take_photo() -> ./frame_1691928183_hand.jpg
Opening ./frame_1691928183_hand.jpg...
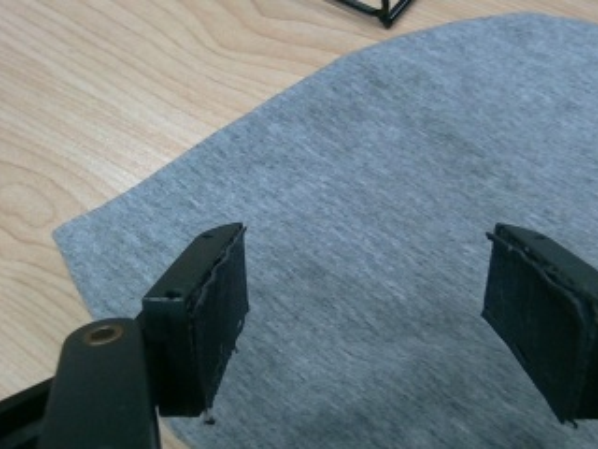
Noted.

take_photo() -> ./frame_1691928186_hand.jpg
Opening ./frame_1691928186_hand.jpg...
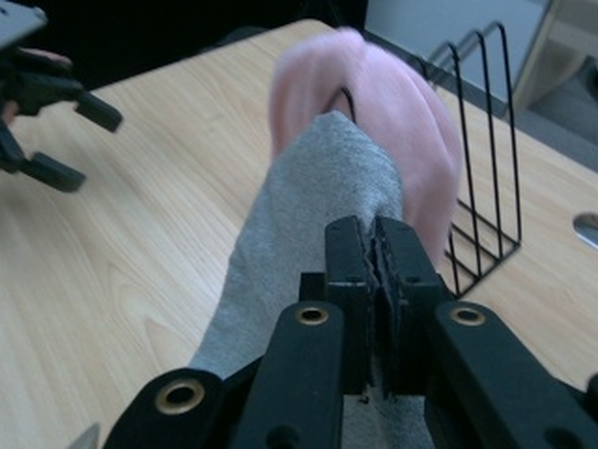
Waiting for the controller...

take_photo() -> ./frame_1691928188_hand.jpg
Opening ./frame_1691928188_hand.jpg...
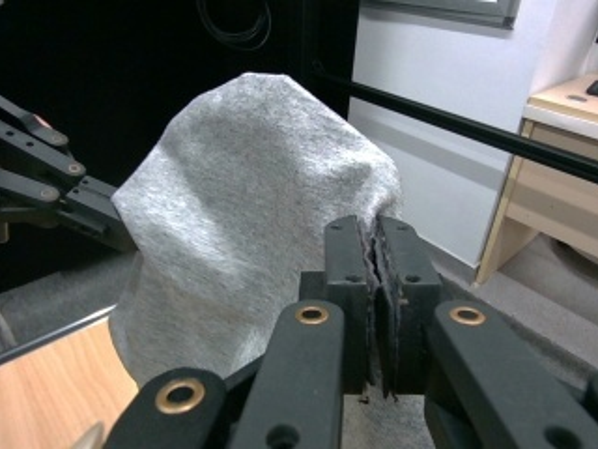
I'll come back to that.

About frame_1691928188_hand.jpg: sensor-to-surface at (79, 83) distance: 1187 millimeters
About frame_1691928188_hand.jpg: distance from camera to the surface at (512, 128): 1223 millimeters
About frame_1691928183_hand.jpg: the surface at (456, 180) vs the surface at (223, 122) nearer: The surface at (456, 180)
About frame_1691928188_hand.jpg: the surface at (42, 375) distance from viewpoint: 536 millimeters
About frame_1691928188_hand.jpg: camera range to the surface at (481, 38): 1207 millimeters
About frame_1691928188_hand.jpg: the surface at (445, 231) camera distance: 1559 millimeters
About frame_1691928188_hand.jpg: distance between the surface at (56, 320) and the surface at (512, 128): 1605 millimeters
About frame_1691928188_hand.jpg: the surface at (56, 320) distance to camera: 1403 millimeters
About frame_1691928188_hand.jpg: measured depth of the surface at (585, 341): 1285 millimeters
